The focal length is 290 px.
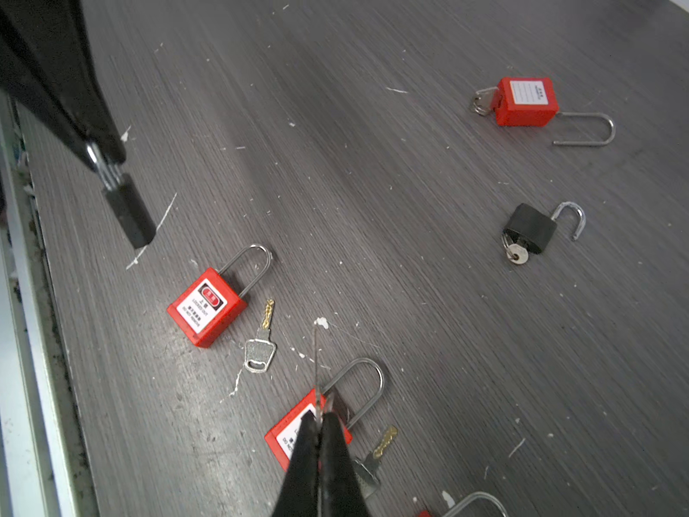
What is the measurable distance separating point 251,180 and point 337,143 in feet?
0.303

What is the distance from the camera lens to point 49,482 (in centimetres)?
18.7

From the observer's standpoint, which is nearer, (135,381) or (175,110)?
(135,381)

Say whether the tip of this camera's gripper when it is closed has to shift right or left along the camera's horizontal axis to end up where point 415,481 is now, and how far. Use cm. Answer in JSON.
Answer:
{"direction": "right", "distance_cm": 5.6}

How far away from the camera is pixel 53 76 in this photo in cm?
9.8

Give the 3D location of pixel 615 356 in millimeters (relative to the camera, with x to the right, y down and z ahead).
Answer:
(197, 67, 231)

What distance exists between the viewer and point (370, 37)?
0.344 metres

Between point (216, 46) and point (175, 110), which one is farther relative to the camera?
point (216, 46)

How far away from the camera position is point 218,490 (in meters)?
0.189

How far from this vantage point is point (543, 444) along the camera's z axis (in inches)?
8.21

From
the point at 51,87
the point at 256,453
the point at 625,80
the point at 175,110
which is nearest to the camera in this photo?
the point at 51,87

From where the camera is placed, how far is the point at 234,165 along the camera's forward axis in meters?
0.280

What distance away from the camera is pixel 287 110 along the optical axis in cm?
30.5

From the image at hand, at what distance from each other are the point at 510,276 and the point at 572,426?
4.05 inches

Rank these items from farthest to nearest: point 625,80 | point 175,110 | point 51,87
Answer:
point 625,80 → point 175,110 → point 51,87

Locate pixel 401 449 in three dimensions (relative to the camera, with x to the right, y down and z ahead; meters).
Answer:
(0.038, 0.123, 0.203)

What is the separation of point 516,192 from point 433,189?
0.074 metres

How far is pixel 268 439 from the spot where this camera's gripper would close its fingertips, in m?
0.115

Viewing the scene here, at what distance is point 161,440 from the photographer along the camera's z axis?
0.198 metres

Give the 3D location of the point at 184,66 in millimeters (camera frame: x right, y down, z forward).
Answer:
(-188, -211, 325)

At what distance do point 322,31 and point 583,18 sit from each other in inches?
11.67

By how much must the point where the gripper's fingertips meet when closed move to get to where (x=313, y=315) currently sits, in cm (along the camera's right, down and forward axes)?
(-1.7, -0.8, 13.8)

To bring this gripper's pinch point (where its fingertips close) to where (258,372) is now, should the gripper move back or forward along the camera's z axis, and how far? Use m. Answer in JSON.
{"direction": "forward", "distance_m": 0.122}

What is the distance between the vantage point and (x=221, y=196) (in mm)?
267

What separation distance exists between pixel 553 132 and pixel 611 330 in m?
0.177

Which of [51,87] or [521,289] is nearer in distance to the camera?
[51,87]

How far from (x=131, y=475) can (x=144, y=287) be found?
13.1 cm
